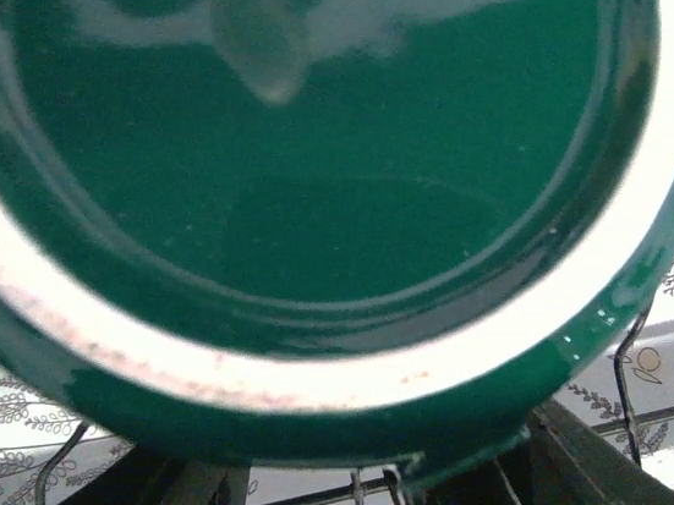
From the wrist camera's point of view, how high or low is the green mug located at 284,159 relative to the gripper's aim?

The TCP, moving up or down in the tool frame to center on the green mug located at 284,159, needs to go 0.050 meters up.

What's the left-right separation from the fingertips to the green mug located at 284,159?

The lateral move that lines the hand up with the green mug located at 284,159 is 0.011 meters to the left.

